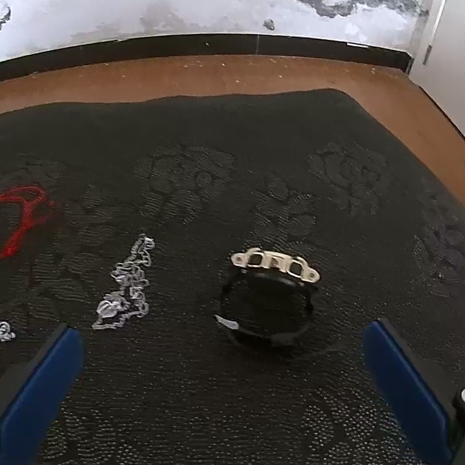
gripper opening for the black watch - 58 millimeters
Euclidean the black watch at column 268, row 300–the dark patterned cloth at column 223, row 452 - 97 millimeters
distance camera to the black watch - 207 millimeters
